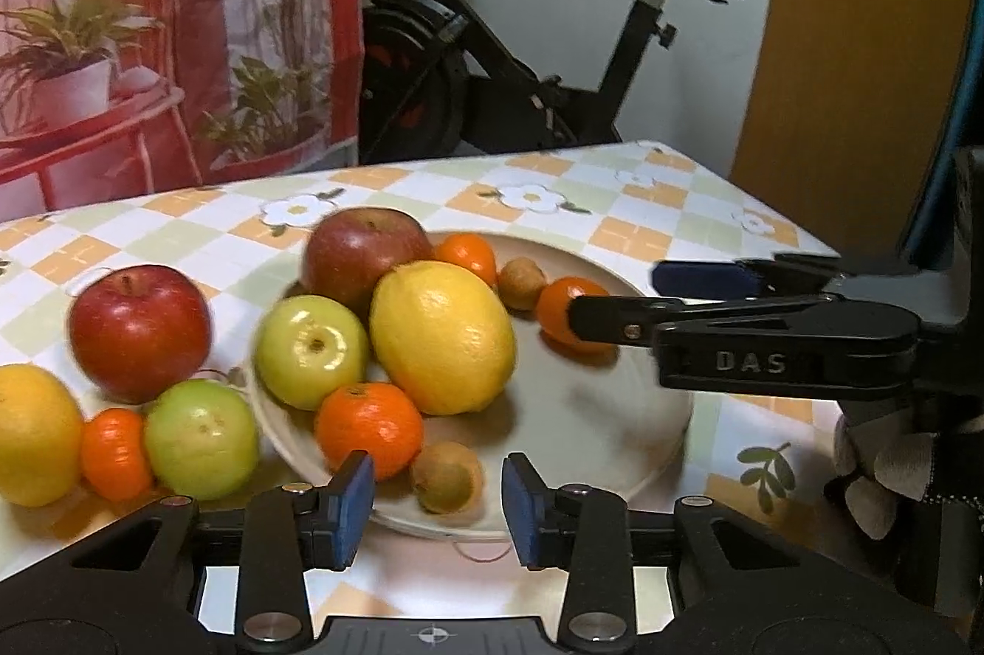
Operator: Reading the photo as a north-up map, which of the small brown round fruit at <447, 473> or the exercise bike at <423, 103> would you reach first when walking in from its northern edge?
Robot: The exercise bike.
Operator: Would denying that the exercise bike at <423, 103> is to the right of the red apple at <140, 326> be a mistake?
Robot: Yes.
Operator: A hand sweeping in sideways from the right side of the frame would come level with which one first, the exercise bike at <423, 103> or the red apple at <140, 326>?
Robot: The exercise bike.
